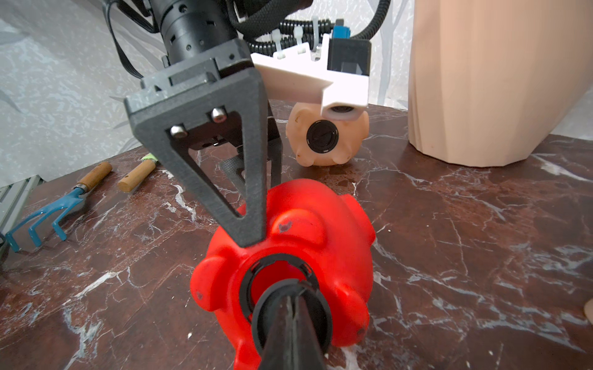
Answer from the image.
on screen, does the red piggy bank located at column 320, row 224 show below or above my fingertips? The red piggy bank located at column 320, row 224 appears above the fingertips in the 2D image.
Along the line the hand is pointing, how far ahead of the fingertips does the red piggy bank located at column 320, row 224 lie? That'd be 1.0 in.
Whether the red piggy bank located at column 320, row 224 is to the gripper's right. yes
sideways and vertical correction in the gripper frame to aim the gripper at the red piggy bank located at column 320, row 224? Move the gripper 0.6 in right and 0.9 in up.
